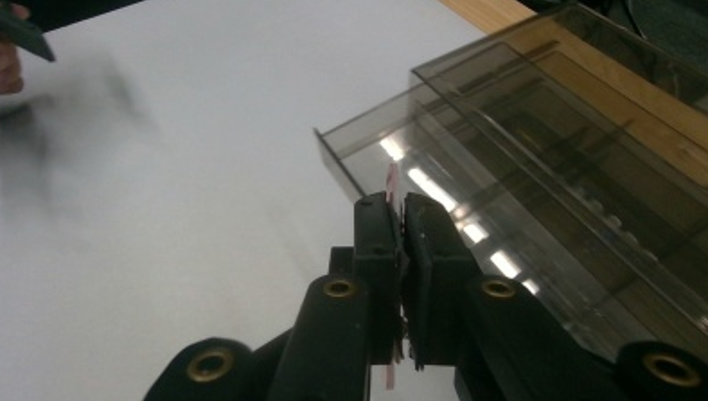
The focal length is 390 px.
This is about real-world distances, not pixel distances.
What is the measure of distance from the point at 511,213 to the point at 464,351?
0.454ft

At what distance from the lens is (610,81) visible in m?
0.260

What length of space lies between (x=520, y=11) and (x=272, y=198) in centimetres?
37.3

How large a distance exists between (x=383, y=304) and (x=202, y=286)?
226 mm

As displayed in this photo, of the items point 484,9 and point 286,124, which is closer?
point 286,124

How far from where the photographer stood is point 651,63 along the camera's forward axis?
0.236 metres

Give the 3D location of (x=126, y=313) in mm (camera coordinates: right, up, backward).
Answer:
(-156, -78, -265)

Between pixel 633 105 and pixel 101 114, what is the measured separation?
44.2 cm

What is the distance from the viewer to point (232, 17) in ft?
1.468

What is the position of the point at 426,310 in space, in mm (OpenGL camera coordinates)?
(15, -22, -78)

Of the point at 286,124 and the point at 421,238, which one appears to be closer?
the point at 421,238

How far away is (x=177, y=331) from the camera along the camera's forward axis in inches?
10.09

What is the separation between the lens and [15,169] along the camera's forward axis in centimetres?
34.1

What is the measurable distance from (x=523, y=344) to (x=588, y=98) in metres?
0.276

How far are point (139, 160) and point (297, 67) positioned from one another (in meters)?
0.172

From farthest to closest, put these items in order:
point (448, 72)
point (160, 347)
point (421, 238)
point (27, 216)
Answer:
point (27, 216) → point (160, 347) → point (448, 72) → point (421, 238)

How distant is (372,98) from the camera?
0.365m

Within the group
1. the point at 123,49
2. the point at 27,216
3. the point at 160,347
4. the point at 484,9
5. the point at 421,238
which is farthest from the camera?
the point at 484,9

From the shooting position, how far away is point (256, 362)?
6.1cm

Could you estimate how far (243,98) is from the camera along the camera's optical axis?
37.5 centimetres

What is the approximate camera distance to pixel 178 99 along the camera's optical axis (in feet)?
1.241

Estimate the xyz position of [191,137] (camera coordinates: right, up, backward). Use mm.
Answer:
(-145, 56, -350)

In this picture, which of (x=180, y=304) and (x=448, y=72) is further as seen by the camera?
(x=180, y=304)
